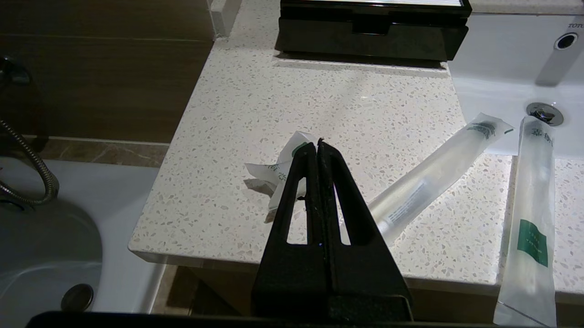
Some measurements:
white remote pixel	white remote not found
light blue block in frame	no
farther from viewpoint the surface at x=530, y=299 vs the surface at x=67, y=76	the surface at x=67, y=76
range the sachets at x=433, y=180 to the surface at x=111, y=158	609 millimeters
